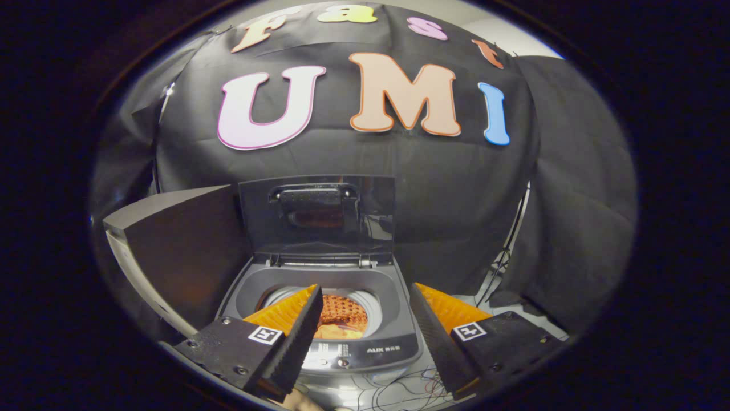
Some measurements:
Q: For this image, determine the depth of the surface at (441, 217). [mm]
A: Depth: 566 mm.
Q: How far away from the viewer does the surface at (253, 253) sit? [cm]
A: About 38.4 cm.
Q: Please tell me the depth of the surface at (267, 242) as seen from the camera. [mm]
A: Close to 380 mm.
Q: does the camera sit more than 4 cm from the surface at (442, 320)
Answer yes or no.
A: Yes.
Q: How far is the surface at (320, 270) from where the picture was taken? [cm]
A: It's roughly 38.0 cm from the lens.
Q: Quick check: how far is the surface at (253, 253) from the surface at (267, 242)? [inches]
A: About 2.4 in apart.
